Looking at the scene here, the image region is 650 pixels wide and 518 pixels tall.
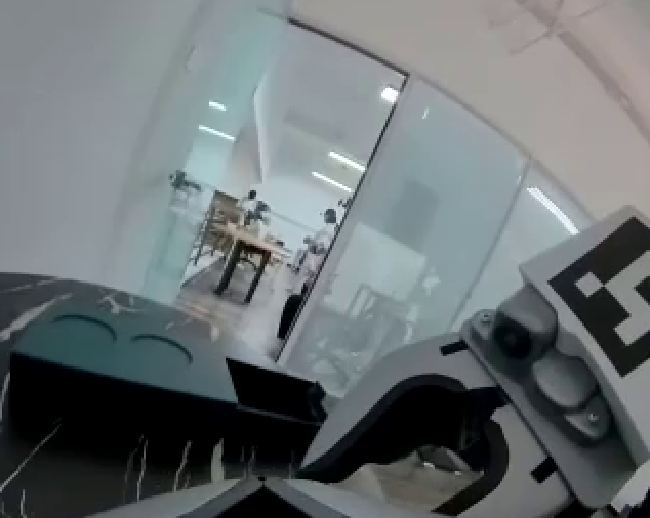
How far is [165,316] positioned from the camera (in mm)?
584

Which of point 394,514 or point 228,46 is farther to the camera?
point 228,46

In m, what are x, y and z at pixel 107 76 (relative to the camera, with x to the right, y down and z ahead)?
(-0.509, -0.491, 0.625)

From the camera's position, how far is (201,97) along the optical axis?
1.289 metres

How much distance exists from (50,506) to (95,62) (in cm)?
85.4

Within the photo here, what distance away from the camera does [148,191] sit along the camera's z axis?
44.67 inches

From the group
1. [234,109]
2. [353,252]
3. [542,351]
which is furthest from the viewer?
[353,252]

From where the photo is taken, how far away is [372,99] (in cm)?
227.1

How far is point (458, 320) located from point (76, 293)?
250.1cm

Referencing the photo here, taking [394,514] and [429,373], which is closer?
[394,514]

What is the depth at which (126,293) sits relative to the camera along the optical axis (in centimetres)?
59.3

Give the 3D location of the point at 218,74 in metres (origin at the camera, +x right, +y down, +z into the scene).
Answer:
(-0.460, -0.896, 1.349)

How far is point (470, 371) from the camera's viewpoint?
141 mm

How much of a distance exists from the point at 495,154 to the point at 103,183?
2488mm

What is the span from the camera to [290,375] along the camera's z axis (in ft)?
1.605

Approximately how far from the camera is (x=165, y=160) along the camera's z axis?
3.894 ft

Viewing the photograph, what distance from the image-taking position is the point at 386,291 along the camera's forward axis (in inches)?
91.16

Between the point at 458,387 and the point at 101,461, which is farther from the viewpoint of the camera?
the point at 101,461

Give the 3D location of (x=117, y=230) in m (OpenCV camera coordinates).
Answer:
(-0.743, -0.134, 0.980)

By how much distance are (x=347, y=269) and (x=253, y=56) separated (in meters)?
1.502

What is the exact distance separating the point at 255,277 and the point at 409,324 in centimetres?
225.3

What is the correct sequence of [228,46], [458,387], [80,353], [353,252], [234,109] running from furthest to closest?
[353,252], [234,109], [228,46], [80,353], [458,387]

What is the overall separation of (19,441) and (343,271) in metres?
2.146
